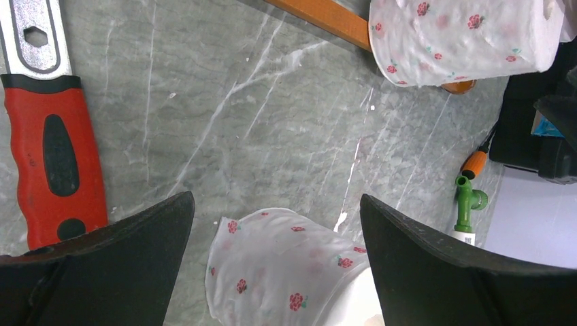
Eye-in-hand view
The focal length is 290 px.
The left/right displacement of the red-handled wrench relative to the tool tip is 4.3 inches to the left.
The gripper's remaining advance to be level with the red-handled wrench is 0.5 inches.
